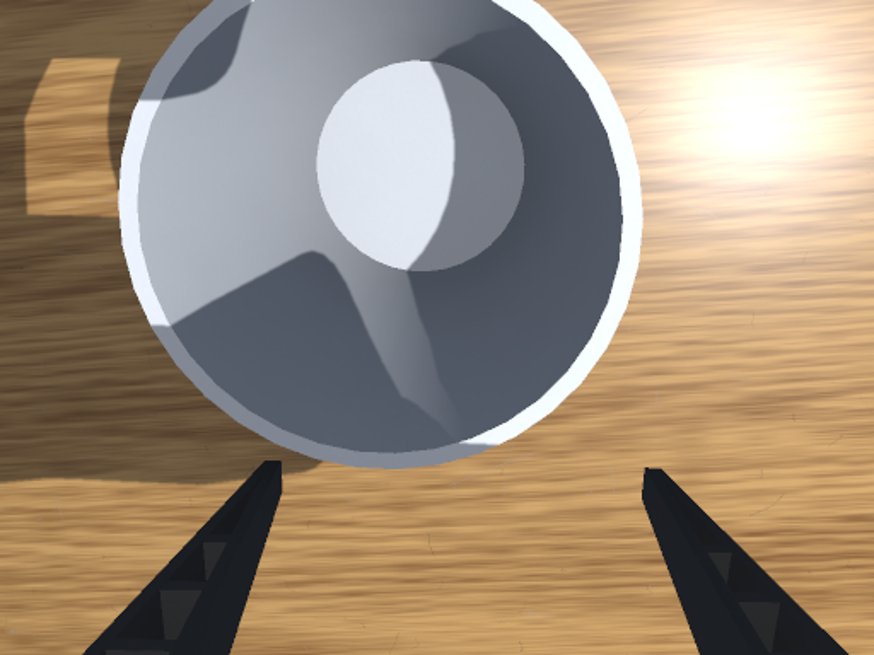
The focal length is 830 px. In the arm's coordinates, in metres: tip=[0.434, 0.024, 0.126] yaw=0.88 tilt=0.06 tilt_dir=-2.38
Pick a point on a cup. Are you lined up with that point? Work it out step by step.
Cup: pixel (381, 220)
Going straight down, the gripper lands at: (472, 346)
Gap right in the image ≈ -0.024 m
Gap up in the image ≈ 0.034 m
Image right, in the arm's axes = (cos(yaw), sin(yaw)) = (cos(0.88), sin(0.88)) = (0.637, 0.771)
Image up, in the arm's axes = (-sin(yaw), cos(yaw)) = (-0.771, 0.637)
Move = gap right × image right + gap up × image up = -0.024 × (0.637, 0.771) + 0.034 × (-0.771, 0.637) = (-0.042, 0.003) m
New position = tip + move = (0.434, 0.024) + (-0.042, 0.003) = (0.392, 0.027) m
Distance to move = √((-0.042)² + 0.003²) = 0.042 m
Lined up (within 0.02 m)? 0.042 ≥ 0.02, so no
